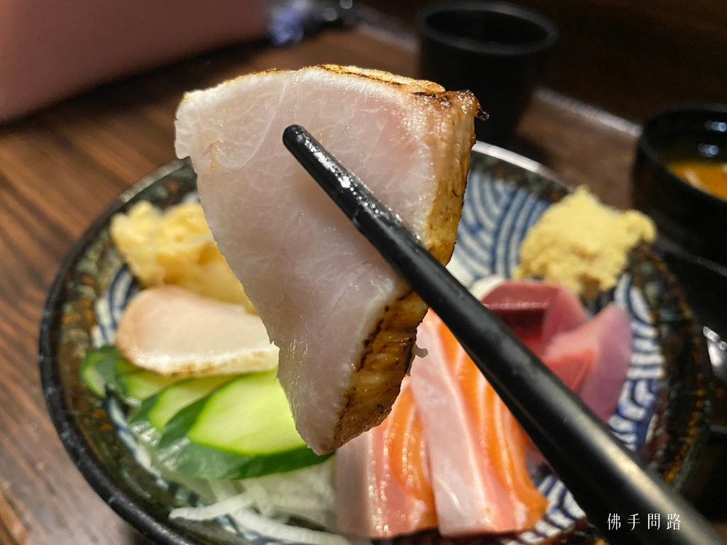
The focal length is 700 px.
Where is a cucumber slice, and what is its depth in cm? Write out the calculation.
Location: (236, 433)
Edges: (159, 445), (294, 424)
Size in pixels = sqrt((294 - 159)^2 + (445 - 424)^2) = 137 px
Physical size ≈ 4.0 cm
Distance from the camera = focal length * physical size / size in pixels = 700 * 4.0 / 137 = 20.4 cm
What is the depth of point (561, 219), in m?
0.287
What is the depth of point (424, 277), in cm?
13.8
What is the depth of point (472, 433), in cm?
21.6
